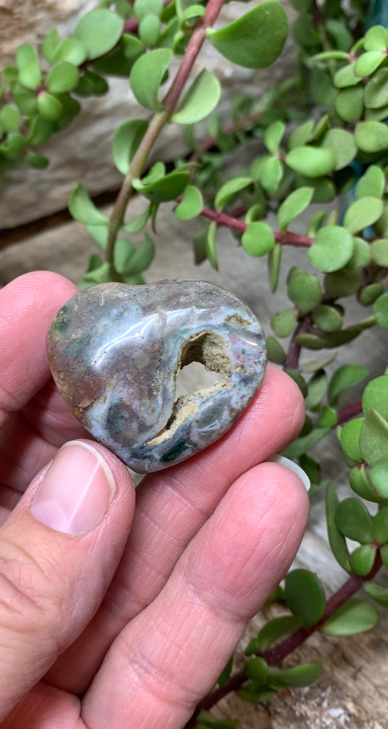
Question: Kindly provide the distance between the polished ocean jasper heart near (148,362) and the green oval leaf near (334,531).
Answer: about 5.0 cm

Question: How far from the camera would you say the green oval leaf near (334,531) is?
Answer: about 14.5 cm

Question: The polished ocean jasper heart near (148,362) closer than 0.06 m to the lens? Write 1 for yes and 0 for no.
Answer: 0

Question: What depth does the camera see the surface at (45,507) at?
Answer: about 13.3 cm

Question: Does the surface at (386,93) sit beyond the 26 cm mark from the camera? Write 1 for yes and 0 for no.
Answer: 0

